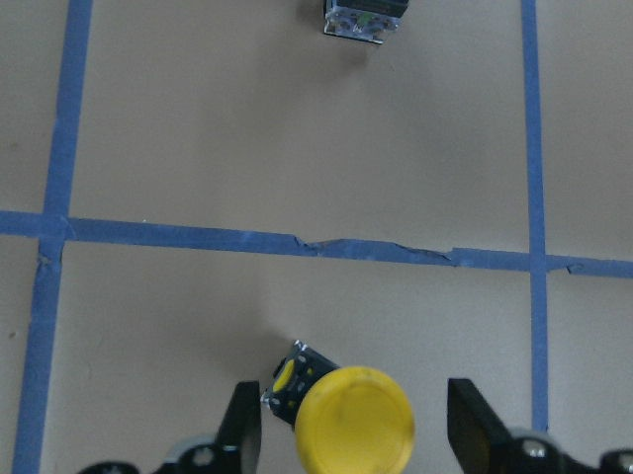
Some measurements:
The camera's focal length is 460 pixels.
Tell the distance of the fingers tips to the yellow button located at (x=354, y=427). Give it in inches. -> around 0.8 inches
